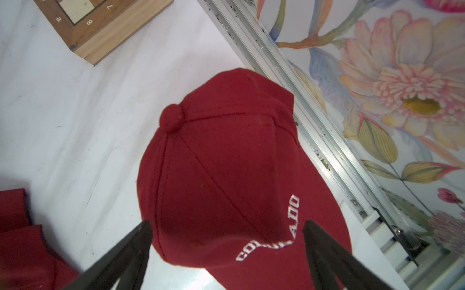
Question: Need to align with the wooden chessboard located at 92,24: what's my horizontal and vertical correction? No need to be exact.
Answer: 14 cm left; 11 cm up.

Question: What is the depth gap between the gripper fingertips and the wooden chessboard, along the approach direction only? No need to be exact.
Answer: About 13 cm.

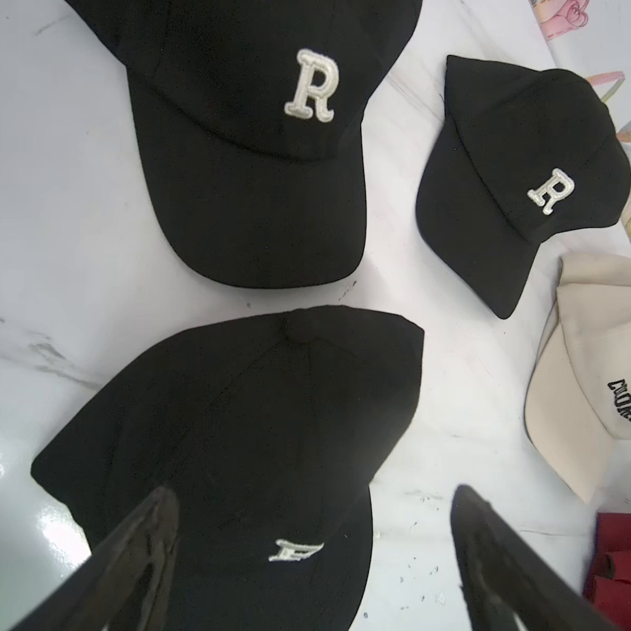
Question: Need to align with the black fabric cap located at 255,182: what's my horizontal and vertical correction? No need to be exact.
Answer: 4 cm left; 5 cm up.

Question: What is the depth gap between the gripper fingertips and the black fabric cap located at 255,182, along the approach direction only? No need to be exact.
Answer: About 17 cm.

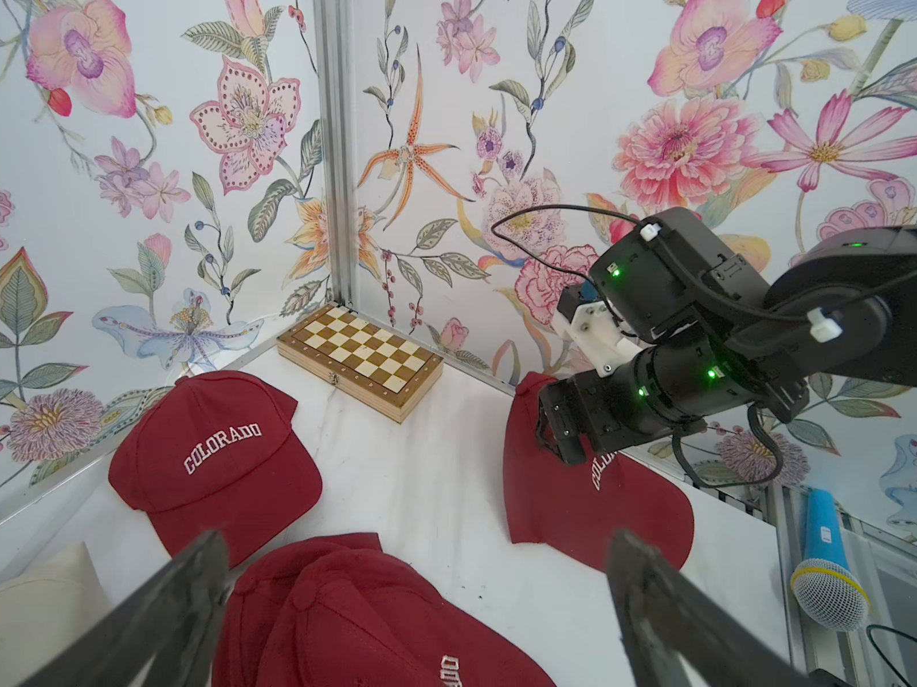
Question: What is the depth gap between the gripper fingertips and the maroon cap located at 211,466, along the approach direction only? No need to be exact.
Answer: About 24 cm.

